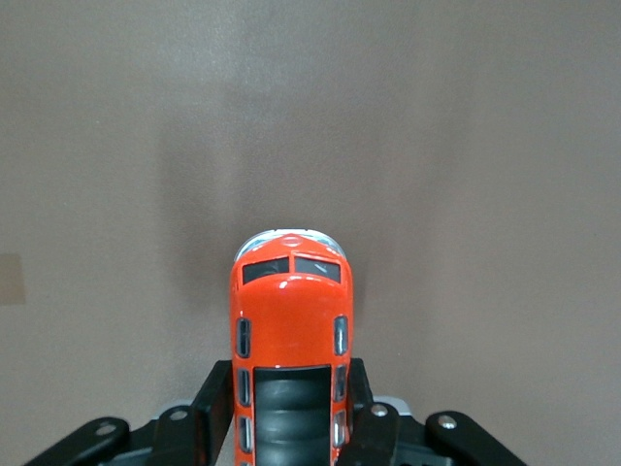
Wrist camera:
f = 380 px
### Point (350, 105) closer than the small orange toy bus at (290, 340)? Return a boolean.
False

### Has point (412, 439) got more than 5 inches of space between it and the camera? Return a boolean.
False

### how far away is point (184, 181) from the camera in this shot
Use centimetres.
About 17.0 centimetres.

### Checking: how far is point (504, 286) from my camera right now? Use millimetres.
About 193 millimetres.

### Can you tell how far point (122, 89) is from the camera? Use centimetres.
About 16.2 centimetres.

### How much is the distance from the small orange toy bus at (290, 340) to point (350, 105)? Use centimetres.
About 11.0 centimetres.

